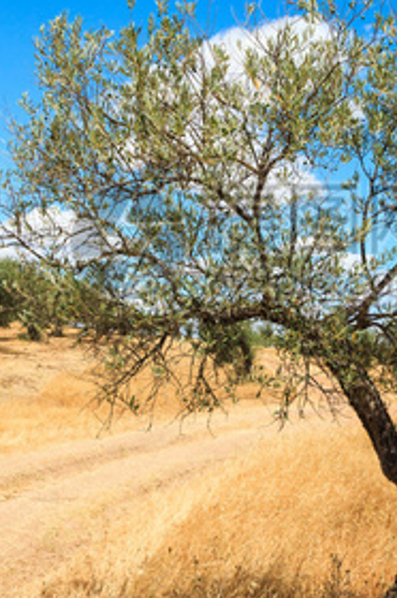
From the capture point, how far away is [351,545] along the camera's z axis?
1355 centimetres

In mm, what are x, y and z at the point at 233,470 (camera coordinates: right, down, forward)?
(1287, 5773, 21388)

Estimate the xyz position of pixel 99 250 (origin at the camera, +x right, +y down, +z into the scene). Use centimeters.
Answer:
(-142, -74, 900)

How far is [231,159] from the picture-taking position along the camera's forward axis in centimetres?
782

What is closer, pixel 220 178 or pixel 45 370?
pixel 220 178

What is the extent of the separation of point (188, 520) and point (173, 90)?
36.1 feet

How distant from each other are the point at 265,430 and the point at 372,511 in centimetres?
1661

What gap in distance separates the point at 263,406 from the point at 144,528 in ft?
91.4

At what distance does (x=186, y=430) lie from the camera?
32.5m

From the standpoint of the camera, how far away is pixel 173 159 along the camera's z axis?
26.9ft

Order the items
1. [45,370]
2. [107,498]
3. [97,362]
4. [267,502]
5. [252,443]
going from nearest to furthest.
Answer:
[97,362]
[267,502]
[107,498]
[252,443]
[45,370]

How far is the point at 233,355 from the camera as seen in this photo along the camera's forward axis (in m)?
9.49

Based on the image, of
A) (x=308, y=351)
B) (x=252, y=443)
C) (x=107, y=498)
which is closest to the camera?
(x=308, y=351)

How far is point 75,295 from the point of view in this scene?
8.28 meters

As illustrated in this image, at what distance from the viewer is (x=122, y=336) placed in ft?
28.7

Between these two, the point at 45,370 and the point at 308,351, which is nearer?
the point at 308,351

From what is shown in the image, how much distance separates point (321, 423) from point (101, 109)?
2763 cm

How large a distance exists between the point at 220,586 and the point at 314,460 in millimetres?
11348

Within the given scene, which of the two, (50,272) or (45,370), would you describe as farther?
(45,370)

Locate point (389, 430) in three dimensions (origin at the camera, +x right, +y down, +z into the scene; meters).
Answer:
(3.04, 2.04, 9.58)

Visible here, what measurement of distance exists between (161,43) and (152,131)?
157 cm

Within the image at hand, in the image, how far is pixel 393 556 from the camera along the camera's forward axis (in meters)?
13.1

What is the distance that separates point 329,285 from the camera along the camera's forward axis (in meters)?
7.85
